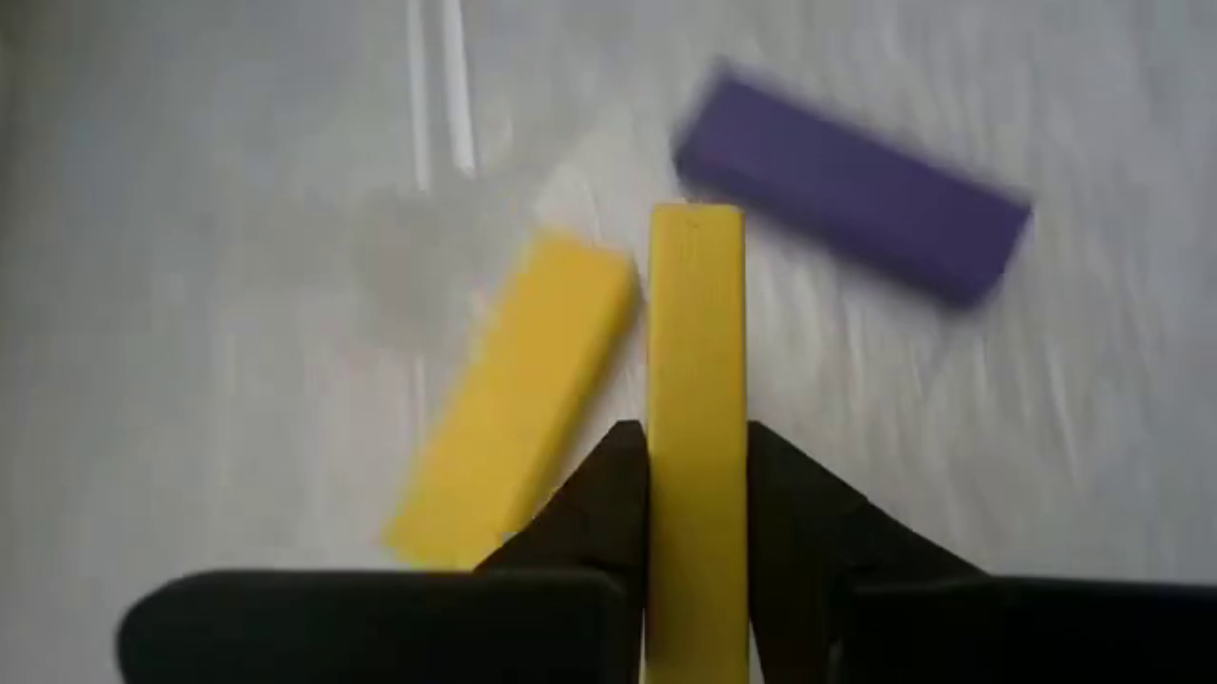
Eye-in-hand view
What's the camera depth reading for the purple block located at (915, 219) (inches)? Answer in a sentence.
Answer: The z-distance from the camera to the purple block located at (915, 219) is 5 in.
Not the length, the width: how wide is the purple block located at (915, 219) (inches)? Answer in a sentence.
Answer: Measured across, the purple block located at (915, 219) comes to 1 in.
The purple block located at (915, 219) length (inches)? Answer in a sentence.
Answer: The physical length of the purple block located at (915, 219) comes to roughly 3 in.
